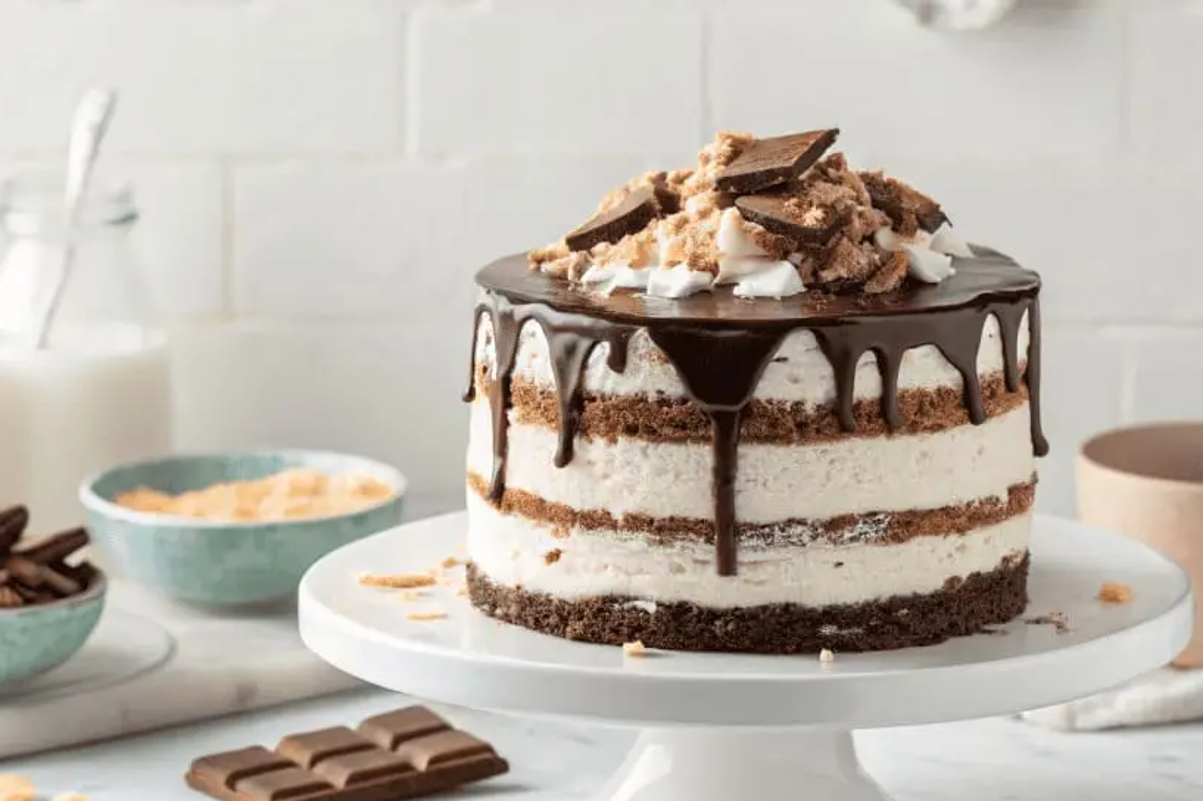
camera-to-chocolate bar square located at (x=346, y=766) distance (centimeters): 109
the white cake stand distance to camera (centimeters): 100
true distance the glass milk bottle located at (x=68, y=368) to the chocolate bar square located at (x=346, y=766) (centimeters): 29
